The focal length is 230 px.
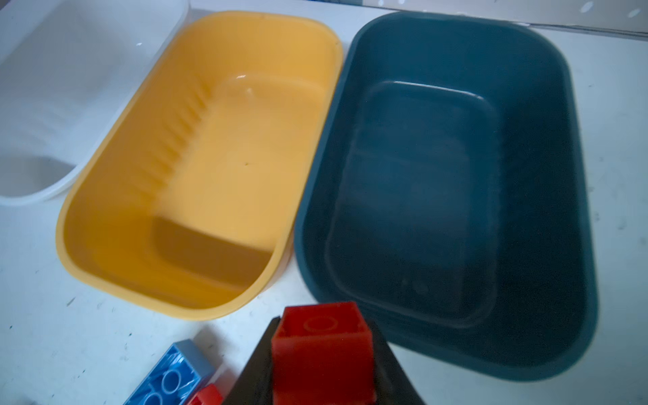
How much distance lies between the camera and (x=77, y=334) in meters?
0.190

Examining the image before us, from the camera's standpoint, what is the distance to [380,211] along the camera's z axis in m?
0.204

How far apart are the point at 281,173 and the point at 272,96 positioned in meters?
0.095

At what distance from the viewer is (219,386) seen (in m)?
0.170

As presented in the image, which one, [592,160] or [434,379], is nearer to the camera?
[434,379]

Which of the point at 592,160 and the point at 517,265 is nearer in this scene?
the point at 517,265

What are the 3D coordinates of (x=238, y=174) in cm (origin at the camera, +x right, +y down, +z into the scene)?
(-8.4, -2.3, 22.7)

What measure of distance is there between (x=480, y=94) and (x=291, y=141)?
0.646 ft

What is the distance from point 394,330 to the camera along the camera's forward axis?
0.122m

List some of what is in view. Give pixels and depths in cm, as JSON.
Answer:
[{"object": "red brick", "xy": [321, 336], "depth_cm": 6.9}, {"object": "teal tub", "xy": [537, 140], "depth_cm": 17.4}]

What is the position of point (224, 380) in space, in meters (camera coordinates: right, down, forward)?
(-0.074, 0.128, 0.172)

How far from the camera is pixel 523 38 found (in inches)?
7.32

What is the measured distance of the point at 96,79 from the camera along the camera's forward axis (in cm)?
28.7

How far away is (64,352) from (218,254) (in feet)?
0.457

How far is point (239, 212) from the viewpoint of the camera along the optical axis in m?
0.214

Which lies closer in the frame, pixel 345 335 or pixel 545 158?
pixel 345 335

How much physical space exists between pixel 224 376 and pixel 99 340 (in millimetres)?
112

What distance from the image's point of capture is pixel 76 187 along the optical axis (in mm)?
163
